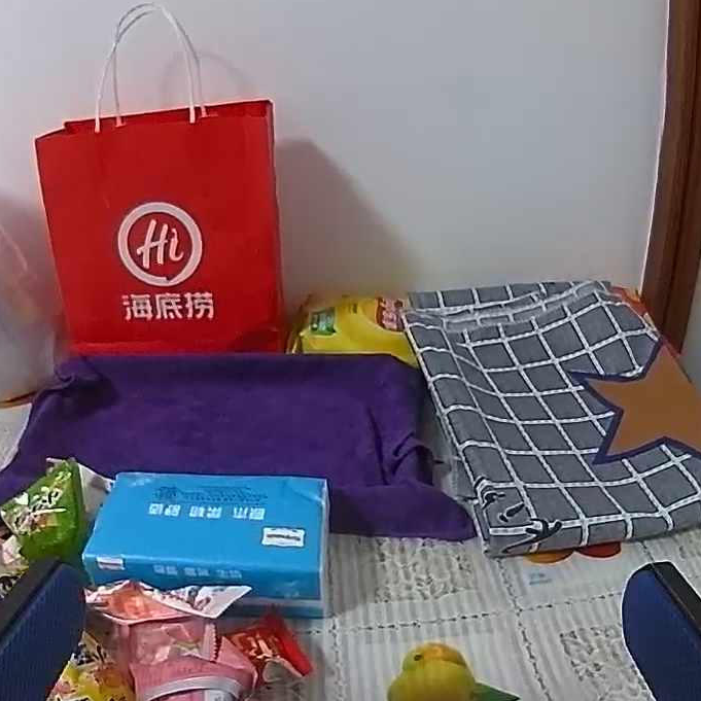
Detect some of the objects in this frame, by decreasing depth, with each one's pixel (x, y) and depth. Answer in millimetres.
1. yellow snack bag: [353, 324]; 665 mm
2. red paper bag: [164, 225]; 564 mm
3. green snack bag: [48, 519]; 389 mm
4. blue box: [266, 534]; 384 mm
5. red candy wrapper: [268, 642]; 355 mm

